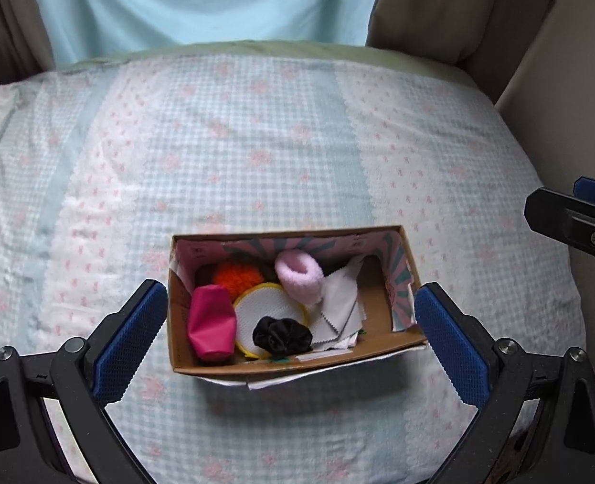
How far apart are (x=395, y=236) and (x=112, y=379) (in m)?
0.400

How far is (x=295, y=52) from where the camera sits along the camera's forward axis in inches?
26.92

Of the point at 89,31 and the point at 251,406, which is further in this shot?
the point at 89,31

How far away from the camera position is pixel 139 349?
3.71 inches

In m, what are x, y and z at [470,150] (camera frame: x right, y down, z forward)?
(0.430, -0.209, 0.611)

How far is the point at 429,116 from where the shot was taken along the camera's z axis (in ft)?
2.088

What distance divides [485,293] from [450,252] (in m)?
0.113

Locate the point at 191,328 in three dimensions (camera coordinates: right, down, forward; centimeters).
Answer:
(-13.3, 11.4, 34.9)

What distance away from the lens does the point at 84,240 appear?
43.1 cm

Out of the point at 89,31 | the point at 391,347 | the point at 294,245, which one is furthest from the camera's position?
the point at 89,31

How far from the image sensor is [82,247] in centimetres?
42.6

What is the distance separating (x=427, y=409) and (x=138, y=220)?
577mm

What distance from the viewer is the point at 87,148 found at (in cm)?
50.3

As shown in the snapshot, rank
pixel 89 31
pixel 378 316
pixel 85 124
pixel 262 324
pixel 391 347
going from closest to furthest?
pixel 391 347 < pixel 262 324 < pixel 378 316 < pixel 85 124 < pixel 89 31

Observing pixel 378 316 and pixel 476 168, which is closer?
pixel 378 316

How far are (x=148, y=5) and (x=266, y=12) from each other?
432 millimetres

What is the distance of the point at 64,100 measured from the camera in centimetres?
54.6

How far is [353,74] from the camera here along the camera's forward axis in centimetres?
66.4

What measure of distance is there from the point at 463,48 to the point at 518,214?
59.2 cm

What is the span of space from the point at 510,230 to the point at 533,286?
13.8 cm

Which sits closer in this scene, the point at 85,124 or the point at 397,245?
the point at 397,245

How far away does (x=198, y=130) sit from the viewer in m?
0.550

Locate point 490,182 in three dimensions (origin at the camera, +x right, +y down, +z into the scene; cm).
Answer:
(45.8, -12.3, 57.8)
